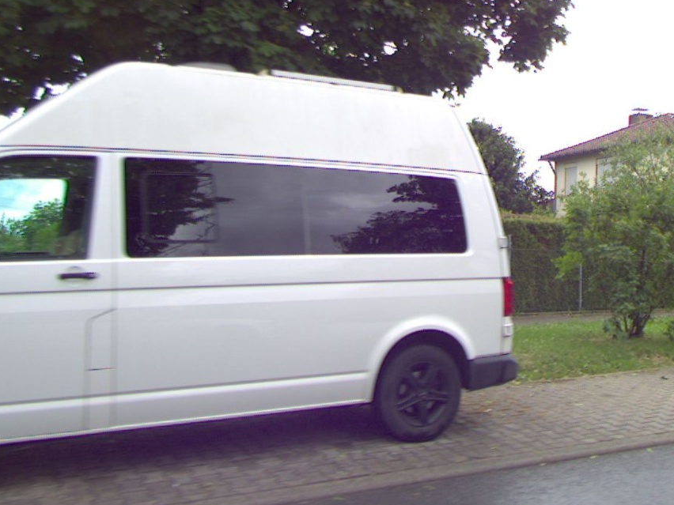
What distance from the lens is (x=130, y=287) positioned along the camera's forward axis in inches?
184

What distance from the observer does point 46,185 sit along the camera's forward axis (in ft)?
17.8

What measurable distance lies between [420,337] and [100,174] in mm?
2418

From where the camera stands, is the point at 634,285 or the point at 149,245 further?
the point at 634,285

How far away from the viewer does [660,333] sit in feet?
35.7

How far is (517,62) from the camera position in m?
9.59

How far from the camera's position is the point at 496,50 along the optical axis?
9.39 meters

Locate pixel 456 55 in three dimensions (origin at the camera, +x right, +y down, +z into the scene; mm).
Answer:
(1270, -2012, 8134)

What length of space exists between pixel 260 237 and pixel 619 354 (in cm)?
592

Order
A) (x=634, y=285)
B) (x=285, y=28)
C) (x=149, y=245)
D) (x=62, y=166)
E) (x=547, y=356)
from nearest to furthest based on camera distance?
(x=149, y=245) < (x=62, y=166) < (x=285, y=28) < (x=547, y=356) < (x=634, y=285)

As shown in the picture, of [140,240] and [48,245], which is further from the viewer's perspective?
[48,245]

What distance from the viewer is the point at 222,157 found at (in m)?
5.02

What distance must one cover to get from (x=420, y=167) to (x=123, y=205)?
2082 millimetres

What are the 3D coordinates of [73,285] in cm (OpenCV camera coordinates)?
(-144, 17, 455)

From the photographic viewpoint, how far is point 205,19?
6.36m

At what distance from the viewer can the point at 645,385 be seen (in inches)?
291

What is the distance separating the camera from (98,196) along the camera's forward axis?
4669 millimetres

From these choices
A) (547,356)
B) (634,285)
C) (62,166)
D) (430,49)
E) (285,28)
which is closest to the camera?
(62,166)

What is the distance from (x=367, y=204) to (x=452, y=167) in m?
0.79

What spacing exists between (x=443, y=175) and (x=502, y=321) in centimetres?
116

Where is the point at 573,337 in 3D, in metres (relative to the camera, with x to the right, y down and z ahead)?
(3.31, 1.14, 10.63)

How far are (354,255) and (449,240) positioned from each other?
785 mm

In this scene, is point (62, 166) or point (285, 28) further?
point (285, 28)
